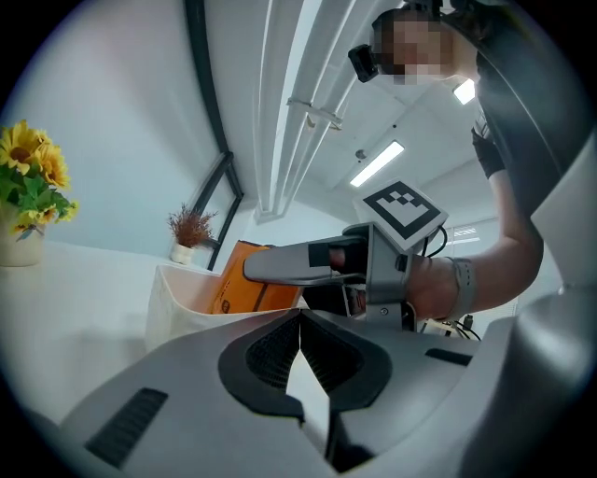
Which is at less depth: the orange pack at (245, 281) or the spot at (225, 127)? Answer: orange pack at (245, 281)
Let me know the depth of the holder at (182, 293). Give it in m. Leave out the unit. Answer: 0.137
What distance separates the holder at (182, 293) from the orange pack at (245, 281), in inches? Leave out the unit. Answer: 3.7
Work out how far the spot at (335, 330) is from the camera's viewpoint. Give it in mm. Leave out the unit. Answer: 73
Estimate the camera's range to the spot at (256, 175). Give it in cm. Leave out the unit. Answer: 155.9
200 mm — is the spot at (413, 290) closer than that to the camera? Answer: Yes.
